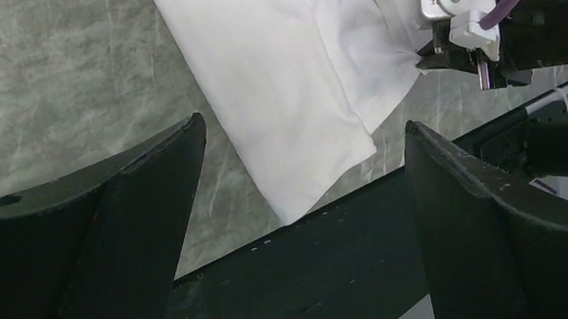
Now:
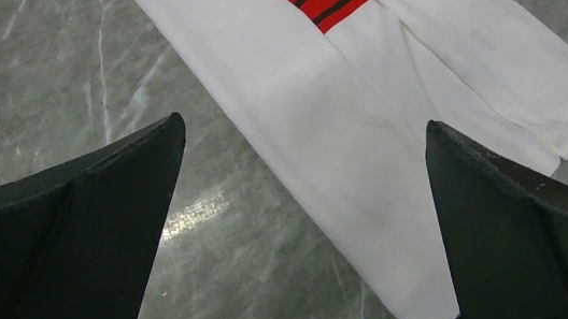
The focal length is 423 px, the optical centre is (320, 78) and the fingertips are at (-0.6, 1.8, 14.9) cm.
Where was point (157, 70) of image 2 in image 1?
out of view
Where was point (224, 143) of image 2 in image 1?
out of view
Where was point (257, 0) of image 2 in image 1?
out of view
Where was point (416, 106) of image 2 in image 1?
[327, 8]
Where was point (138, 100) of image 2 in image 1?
out of view
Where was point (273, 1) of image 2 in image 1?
out of view
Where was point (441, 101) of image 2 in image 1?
[349, 11]
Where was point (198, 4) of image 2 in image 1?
out of view
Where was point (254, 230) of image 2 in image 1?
[114, 94]
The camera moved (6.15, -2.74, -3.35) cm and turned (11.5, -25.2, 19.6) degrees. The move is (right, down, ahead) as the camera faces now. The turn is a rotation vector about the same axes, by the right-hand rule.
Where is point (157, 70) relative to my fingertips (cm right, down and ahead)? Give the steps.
In image 1: out of view, so can't triangulate
Depth by eye ~ 35.3 cm
Right of the camera = (x - centre x) * depth / focal length = (157 - 320) * 35.3 / 423 = -13.6 cm
Down from the camera = (y - centre y) * depth / focal length = (70 - 78) * 35.3 / 423 = -0.7 cm
From the fingertips = (right, down, depth) - fingertips = (-13.6, -0.7, 35.3) - (-0.6, 1.8, 14.9) = (-13.0, -2.5, 20.4) cm
Between the fingers? no
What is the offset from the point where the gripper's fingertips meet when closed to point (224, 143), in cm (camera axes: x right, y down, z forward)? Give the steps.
In image 1: out of view, so can't triangulate
Depth by eye ~ 33.4 cm
Right of the camera = (x - centre x) * depth / focal length = (224 - 320) * 33.4 / 423 = -7.6 cm
Down from the camera = (y - centre y) * depth / focal length = (143 - 78) * 33.4 / 423 = 5.1 cm
From the fingertips = (right, down, depth) - fingertips = (-7.6, 5.1, 33.4) - (-0.6, 1.8, 14.9) = (-7.0, 3.3, 18.5) cm
Between the fingers? no
